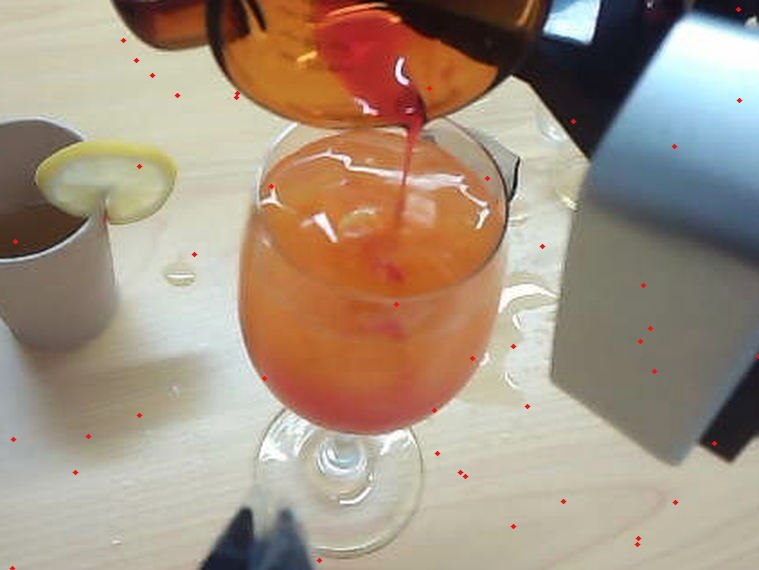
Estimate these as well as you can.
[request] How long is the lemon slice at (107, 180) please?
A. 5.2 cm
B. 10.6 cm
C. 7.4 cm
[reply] A.
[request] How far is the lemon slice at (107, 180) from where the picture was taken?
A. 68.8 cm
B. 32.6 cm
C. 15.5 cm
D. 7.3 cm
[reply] B.
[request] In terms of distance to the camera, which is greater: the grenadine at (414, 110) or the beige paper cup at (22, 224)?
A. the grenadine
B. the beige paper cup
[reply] B.
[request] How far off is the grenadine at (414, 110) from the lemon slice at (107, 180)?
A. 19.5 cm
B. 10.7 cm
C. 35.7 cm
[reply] A.
